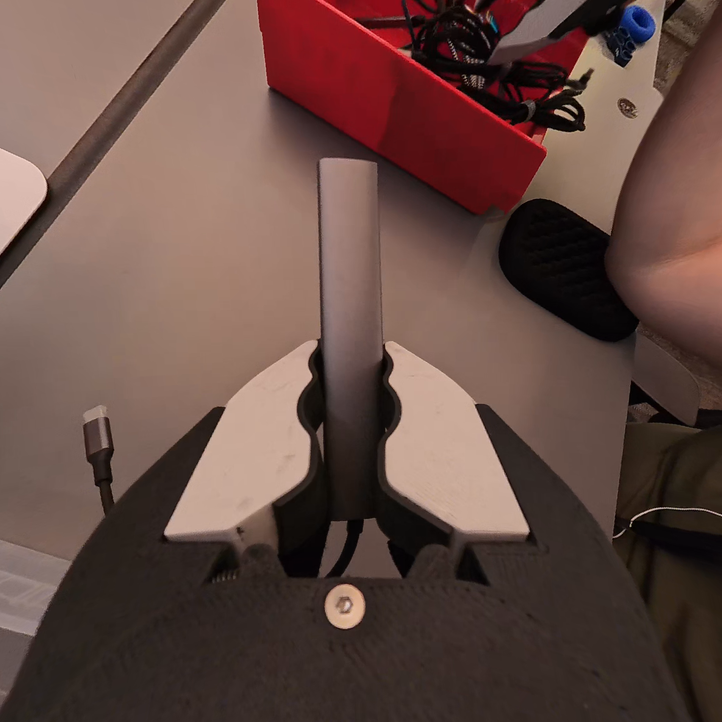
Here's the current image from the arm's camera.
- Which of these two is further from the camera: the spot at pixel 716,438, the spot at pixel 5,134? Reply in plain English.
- The spot at pixel 716,438 sits farther back.
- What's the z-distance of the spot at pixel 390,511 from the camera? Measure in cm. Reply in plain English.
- 7.1 centimetres from the camera.
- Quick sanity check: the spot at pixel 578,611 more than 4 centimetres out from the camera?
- Yes.
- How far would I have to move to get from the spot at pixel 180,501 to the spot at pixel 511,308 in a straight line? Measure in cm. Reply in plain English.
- Around 37.7 centimetres, point to point.
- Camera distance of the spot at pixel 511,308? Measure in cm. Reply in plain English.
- That's 37.6 centimetres.
